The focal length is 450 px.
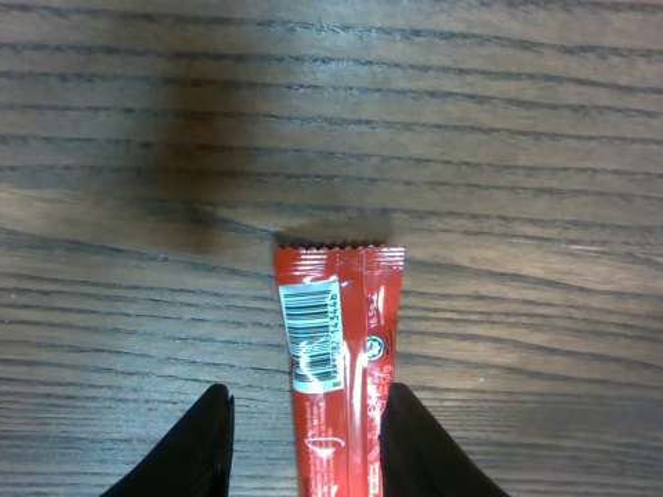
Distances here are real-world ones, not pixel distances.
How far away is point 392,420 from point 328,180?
62mm

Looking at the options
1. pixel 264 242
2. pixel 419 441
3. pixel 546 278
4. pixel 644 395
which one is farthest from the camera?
pixel 644 395

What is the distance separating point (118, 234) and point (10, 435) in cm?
6.9

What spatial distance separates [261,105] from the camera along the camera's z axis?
0.350ft

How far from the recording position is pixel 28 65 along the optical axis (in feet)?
0.306

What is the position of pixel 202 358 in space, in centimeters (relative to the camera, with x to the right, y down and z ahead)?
(-3.7, 3.1, 12.5)

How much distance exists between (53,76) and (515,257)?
0.425 ft

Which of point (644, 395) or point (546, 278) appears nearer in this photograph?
point (546, 278)

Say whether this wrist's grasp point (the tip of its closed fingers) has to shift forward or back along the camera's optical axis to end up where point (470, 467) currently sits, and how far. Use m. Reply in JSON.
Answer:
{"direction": "back", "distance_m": 0.031}

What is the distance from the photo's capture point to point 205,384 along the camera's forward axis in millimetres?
128

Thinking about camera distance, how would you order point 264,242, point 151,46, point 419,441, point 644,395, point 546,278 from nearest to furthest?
point 419,441 < point 151,46 < point 264,242 < point 546,278 < point 644,395

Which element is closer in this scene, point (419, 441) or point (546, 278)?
point (419, 441)

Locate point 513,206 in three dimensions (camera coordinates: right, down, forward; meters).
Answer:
(0.051, -0.012, 0.130)

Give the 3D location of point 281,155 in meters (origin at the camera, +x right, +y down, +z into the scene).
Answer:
(-0.013, -0.023, 0.112)

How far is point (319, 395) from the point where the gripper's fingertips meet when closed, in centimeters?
3.2

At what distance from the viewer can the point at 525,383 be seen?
0.153 meters

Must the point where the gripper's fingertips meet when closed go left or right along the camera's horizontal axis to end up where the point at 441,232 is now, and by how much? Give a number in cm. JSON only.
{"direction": "right", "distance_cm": 3.8}

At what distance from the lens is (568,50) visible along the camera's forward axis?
0.119m

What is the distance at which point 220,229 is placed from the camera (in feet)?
0.375

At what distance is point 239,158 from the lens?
110 mm

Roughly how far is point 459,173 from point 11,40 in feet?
0.362

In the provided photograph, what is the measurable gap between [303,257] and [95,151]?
0.056 meters

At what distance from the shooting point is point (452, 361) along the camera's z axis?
0.472 ft

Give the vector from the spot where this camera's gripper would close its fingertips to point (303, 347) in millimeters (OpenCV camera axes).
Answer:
(-1, -7, 26)

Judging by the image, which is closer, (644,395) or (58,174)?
(58,174)

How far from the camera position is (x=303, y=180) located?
0.115 m

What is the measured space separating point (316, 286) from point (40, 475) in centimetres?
10.1
